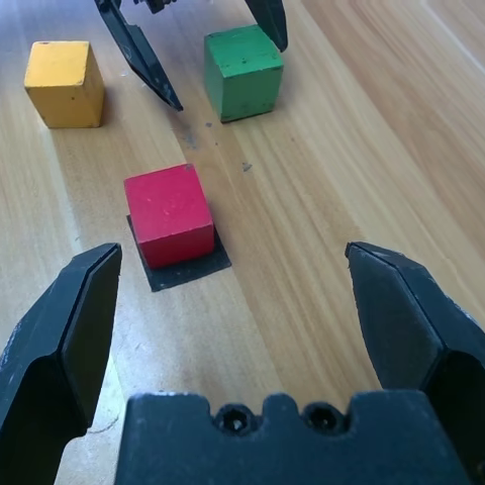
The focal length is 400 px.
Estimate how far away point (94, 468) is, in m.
0.20
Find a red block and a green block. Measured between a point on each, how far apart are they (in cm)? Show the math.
Red block: at (172, 221), depth ~ 21.5 cm
Green block: at (244, 65), depth ~ 25.2 cm
Difference across the image ~ 11.1 cm
Depth difference = 25.2 - 21.5 = 3.7 cm
Total distance = sqrt(difference across the image**2 + depth difference**2) = sqrt(11.1**2 + 3.7**2) = 11.7 cm
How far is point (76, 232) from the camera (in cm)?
25.8
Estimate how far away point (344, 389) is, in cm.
21.0
